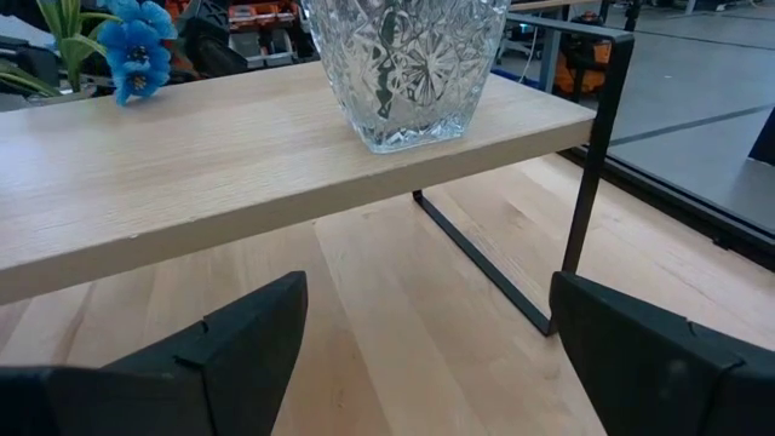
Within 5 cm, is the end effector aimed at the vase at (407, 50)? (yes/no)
No.
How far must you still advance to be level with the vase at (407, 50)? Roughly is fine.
Approx. 2 in.
